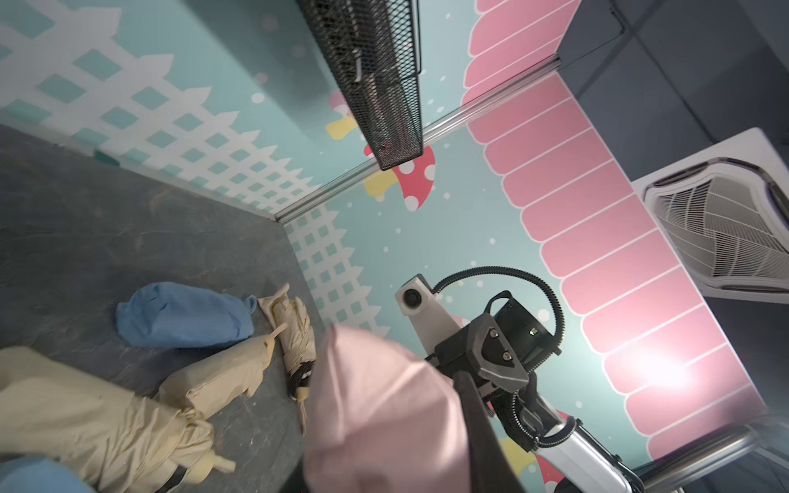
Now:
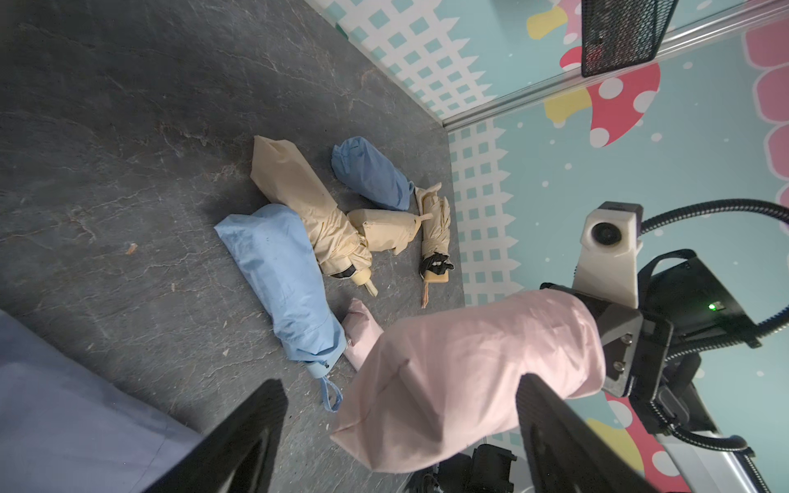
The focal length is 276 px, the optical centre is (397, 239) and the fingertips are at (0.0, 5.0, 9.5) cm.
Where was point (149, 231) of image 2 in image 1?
out of view
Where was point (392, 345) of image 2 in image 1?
out of view
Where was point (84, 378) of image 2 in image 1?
out of view
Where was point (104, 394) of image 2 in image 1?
out of view
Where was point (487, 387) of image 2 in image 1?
out of view
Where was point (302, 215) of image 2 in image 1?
[60, 451]
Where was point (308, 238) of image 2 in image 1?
[81, 478]
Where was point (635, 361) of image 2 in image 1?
[492, 402]
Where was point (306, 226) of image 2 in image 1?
[73, 462]
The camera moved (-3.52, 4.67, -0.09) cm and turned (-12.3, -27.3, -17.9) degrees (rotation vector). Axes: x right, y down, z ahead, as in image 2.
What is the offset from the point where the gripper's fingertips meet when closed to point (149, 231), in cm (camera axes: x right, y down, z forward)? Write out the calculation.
Match in image 1: out of view, so can't triangulate
Depth by eye ≈ 21.7 cm
Right of the camera = (x - centre x) × depth / focal length = (149 - 397) × 21.7 / 276 = -19.5 cm
Down from the camera = (y - centre y) × depth / focal length = (231 - 239) × 21.7 / 276 = -0.6 cm
From the fingertips = (right, down, depth) - fingertips = (-19.5, -0.6, 21.7) - (0.0, 5.0, 9.5) = (-19.5, -5.6, 12.2) cm
Is that point where the fingertips would close? no
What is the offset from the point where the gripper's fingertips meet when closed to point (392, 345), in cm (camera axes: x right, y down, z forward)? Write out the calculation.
Match in image 1: out of view, so can't triangulate
Depth by eye ≈ 12.1 cm
Right of the camera ≈ -0.2 cm
Down from the camera ≈ 4.4 cm
From the fingertips = (right, down, depth) - fingertips = (-0.2, 4.4, 12.1) - (0.0, 5.0, 9.5) = (-0.2, -0.6, 2.6) cm
Is that point where the fingertips would close? no
